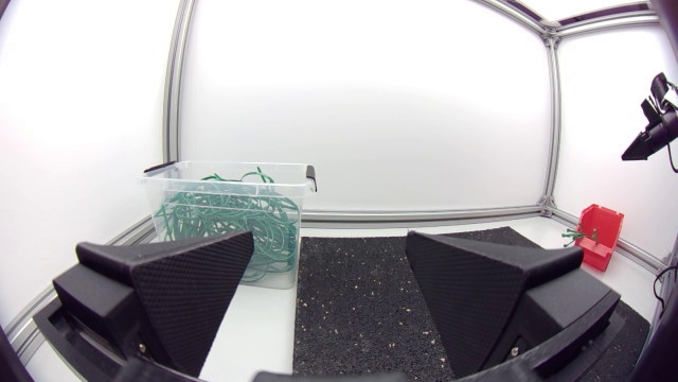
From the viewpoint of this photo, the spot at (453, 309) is 0.054 metres away.
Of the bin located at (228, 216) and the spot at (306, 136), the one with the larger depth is the spot at (306, 136).
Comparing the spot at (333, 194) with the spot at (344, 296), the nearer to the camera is the spot at (344, 296).
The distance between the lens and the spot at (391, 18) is 0.559 metres.
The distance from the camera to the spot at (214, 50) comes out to 0.544 metres.
